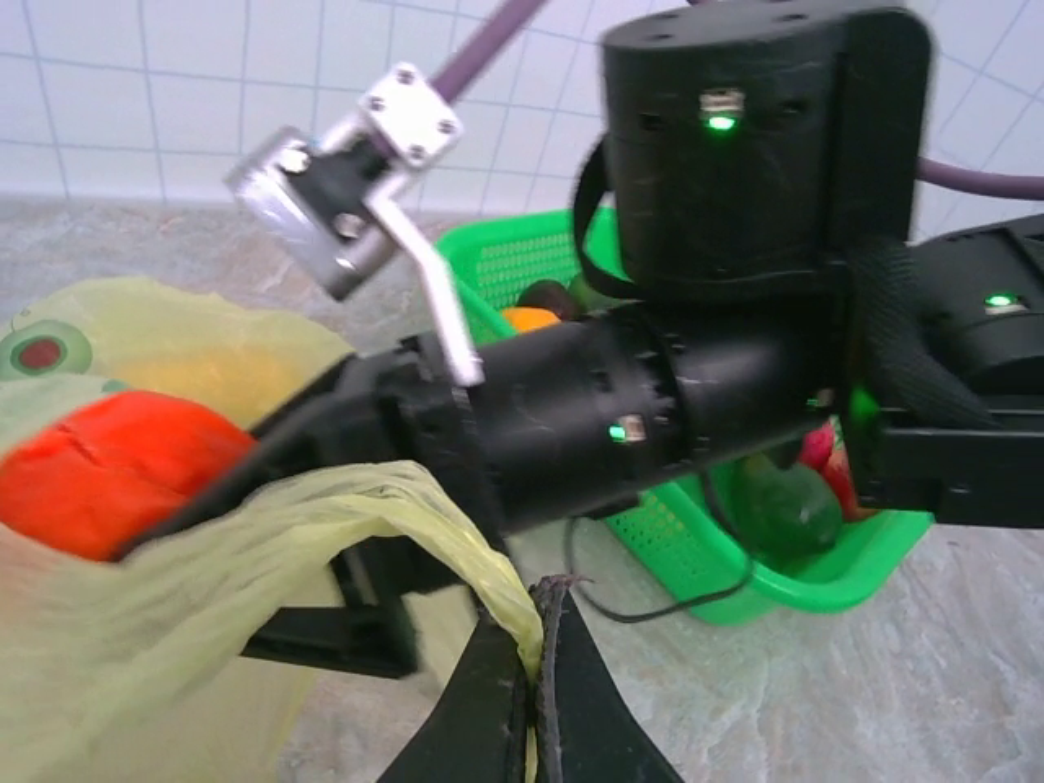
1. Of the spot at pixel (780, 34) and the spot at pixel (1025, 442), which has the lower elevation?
the spot at pixel (1025, 442)
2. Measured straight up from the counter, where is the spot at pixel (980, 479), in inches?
10.2 inches
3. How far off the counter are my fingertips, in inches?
10.1 inches
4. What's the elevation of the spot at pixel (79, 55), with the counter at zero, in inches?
4.4 inches
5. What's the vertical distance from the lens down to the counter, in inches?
13.5 inches
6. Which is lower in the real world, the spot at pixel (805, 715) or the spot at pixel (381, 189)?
the spot at pixel (805, 715)
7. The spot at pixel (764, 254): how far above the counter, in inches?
11.1 inches
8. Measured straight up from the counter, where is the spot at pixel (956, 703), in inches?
0.0 inches
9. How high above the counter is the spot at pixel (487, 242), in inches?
3.6 inches
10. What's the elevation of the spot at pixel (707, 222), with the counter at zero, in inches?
11.3 inches
